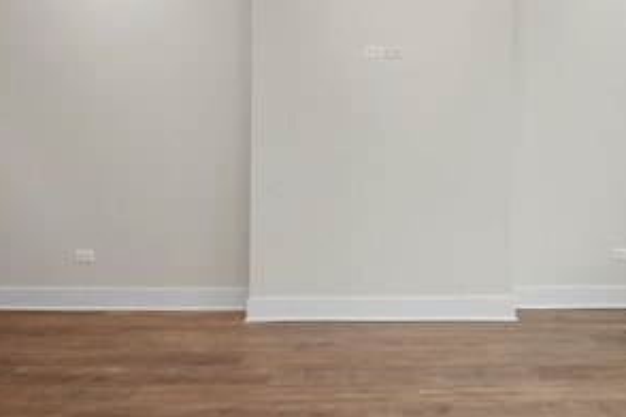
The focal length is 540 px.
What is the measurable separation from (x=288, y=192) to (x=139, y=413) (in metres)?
1.54

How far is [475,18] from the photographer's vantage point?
10.9ft

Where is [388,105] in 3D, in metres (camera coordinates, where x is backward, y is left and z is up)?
(-3.49, -0.52, 0.70)

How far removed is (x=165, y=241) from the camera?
413 cm

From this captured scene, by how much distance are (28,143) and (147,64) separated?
101cm

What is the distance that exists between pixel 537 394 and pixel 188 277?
8.30 feet

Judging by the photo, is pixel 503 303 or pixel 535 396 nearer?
pixel 535 396

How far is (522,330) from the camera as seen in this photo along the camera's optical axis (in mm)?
3315

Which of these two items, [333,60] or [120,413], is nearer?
[120,413]

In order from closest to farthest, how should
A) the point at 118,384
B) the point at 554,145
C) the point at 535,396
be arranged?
the point at 535,396 → the point at 118,384 → the point at 554,145

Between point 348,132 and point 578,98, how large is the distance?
5.42 feet

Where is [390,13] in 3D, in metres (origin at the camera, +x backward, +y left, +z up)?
(-3.40, -0.53, 1.30)

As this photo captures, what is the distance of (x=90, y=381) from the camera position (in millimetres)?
3043

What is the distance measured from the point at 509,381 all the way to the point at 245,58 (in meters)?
2.71

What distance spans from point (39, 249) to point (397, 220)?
2.56 meters

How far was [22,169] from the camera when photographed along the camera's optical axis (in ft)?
13.8

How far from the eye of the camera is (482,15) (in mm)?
3311

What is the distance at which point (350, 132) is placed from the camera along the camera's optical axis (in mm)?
3565

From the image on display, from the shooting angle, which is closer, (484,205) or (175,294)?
(484,205)

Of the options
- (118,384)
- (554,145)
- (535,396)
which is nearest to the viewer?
(535,396)

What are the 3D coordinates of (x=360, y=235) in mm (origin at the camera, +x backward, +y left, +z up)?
(-3634, -352, -158)

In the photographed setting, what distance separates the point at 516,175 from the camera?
3.64m

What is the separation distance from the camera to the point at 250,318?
3782mm
